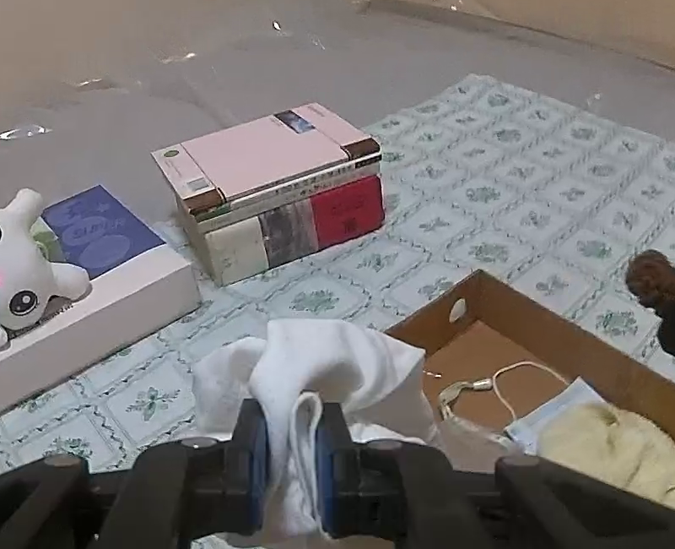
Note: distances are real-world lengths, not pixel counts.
Between point [442, 115] and point [602, 37], what's the distance? -> 22.5 inches
Q: distance between point [7, 217] and point [561, 93]? -> 38.4 inches
how far is it point [23, 221] to point [571, 344] -> 20.8 inches
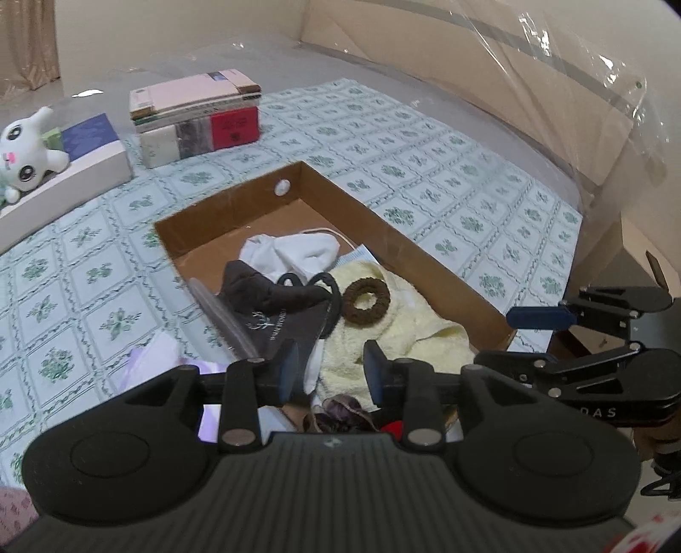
Between point [477, 192] and point [368, 52], what's the distance? -> 41.2 inches
Q: distance between point [426, 71] and point [233, 427]? -> 53.8 inches
how far is it point [320, 411] to point [314, 425] -> 0.6 inches
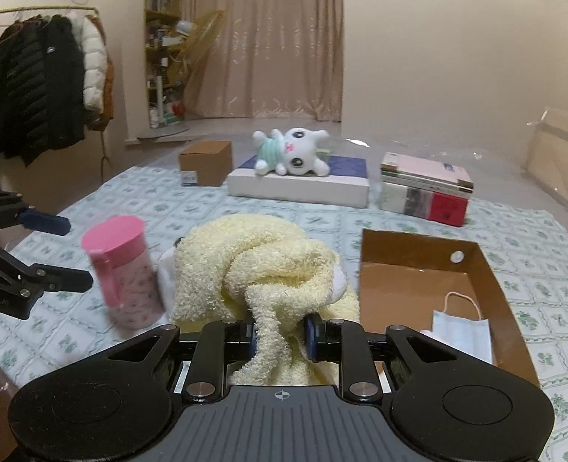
Between point [342, 254] and point [517, 217], what's the distance? -> 25.6 inches
Q: distance between point [445, 114] and point [430, 112]? -> 3.7 inches
how far is it point [196, 121] to point [291, 111] -> 31.7 inches
